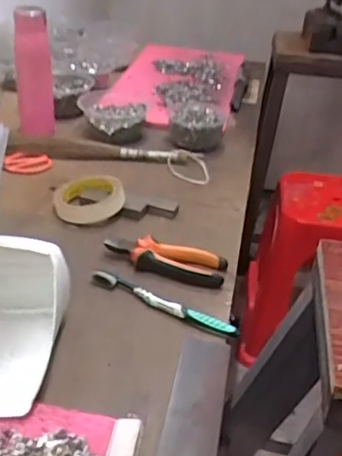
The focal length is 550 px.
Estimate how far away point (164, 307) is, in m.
0.615
